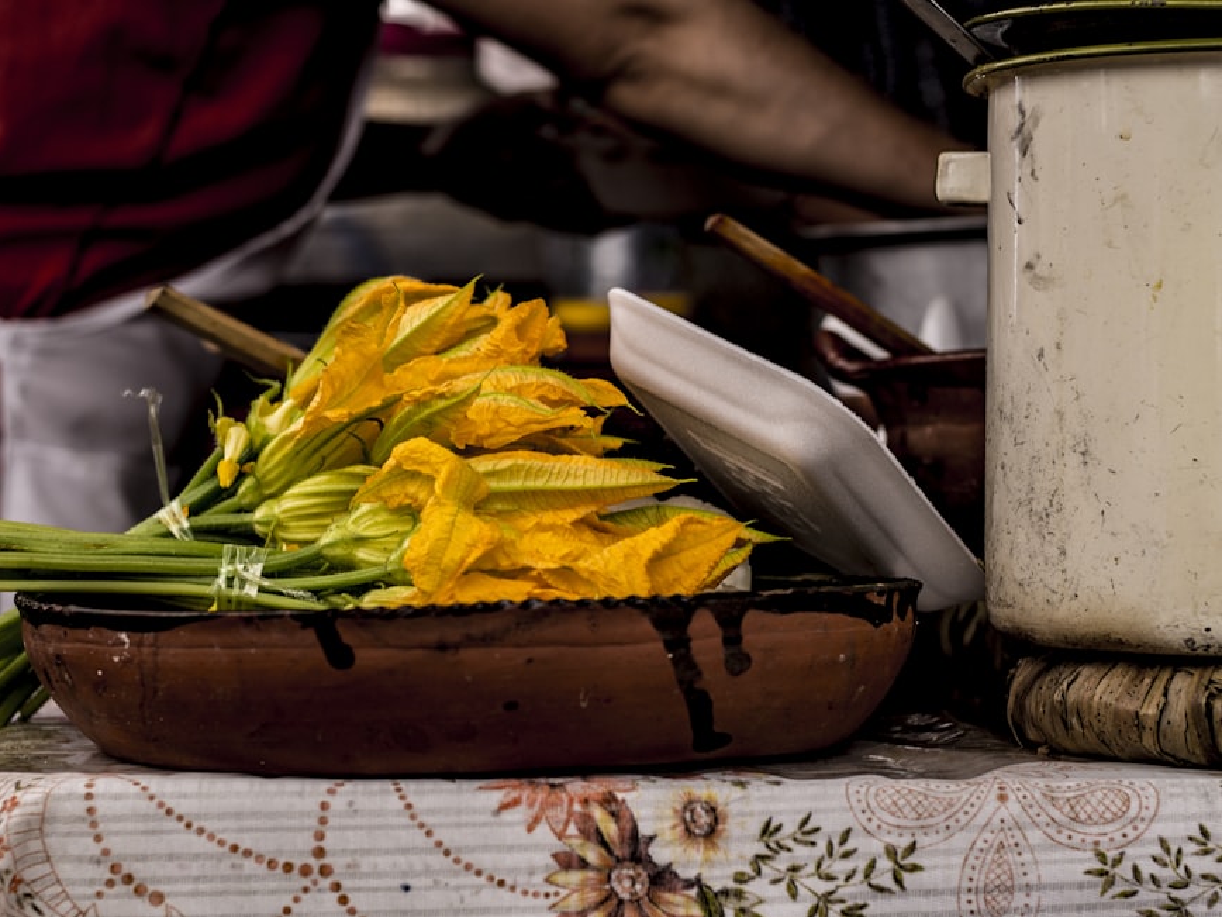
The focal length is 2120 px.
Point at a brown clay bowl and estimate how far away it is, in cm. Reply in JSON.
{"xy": [476, 683], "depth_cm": 83.6}
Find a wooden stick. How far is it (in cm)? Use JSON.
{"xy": [817, 288], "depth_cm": 108.3}
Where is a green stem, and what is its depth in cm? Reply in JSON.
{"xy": [79, 564], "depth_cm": 89.5}
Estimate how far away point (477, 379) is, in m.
0.916
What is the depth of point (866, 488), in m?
0.922
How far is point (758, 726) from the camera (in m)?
0.867
